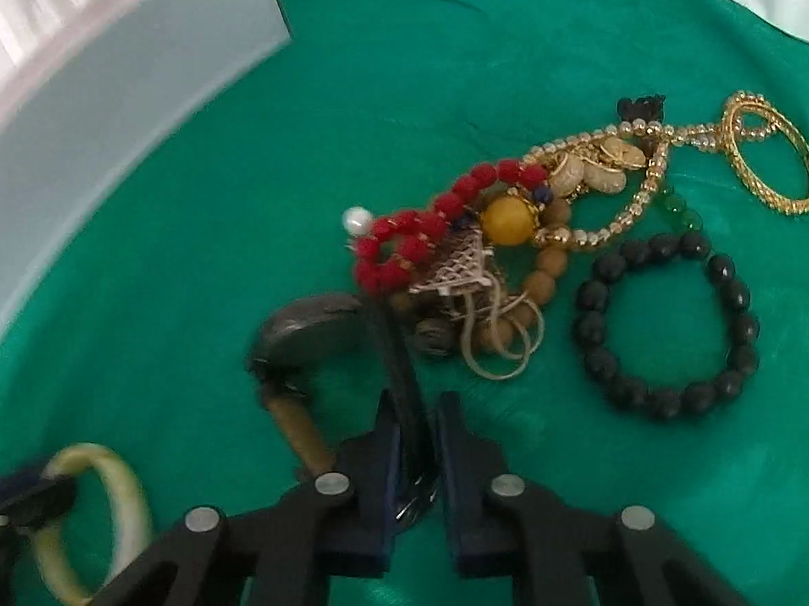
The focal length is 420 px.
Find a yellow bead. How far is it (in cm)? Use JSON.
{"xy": [510, 219], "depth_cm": 12.3}
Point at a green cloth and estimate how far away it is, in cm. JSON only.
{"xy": [169, 302], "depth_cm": 14.4}
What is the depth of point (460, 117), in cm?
16.3
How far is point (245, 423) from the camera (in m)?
0.12
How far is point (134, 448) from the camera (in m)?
0.12
